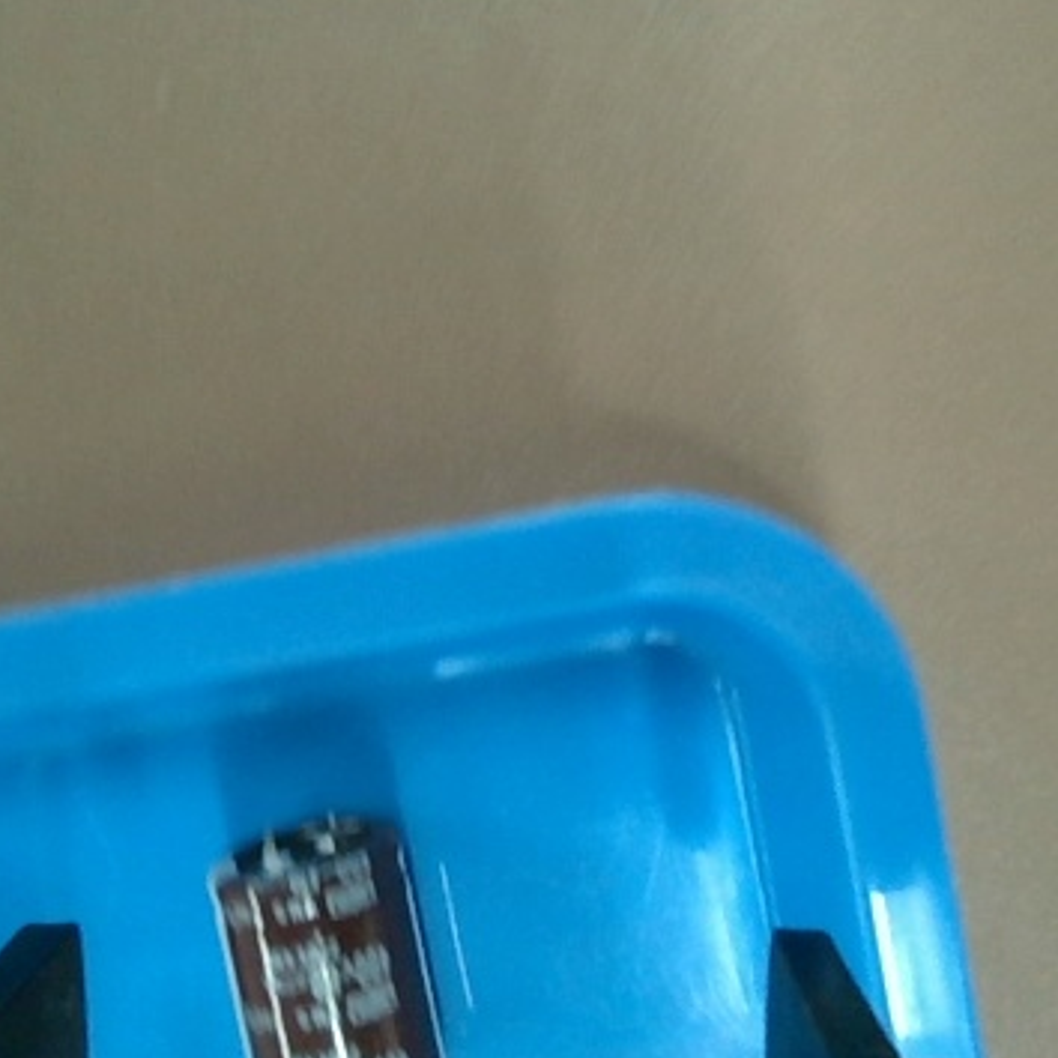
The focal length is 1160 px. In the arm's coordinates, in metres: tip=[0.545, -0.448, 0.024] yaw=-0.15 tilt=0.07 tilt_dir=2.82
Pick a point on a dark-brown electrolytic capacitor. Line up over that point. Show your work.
Dark-brown electrolytic capacitor: at (330, 999)
Where the gripper would land: (432, 974)
Offset right in the picture ~ -0.014 m
Offset up in the picture ~ -0.001 m
Picture right, in the arm's axes = (cos(yaw), sin(yaw)) = (cos(-0.15), sin(-0.15)) = (0.989, -0.149)
Picture up, in the arm's axes = (-sin(yaw), cos(yaw)) = (0.149, 0.989)
Move = offset right * picture right + offset up * picture up = -0.014 * (0.989, -0.149) + (-0.001) * (0.149, 0.989) = (-0.014, 0.001) m
Target = tip + move = (0.545, -0.448) + (-0.014, 0.001) = (0.531, -0.447) m
Distance to move = sqrt((-0.014)**2 + 0.001**2) = 0.014 m
Lined up already (within 0.02 m)? 0.014 < 0.02, so yes
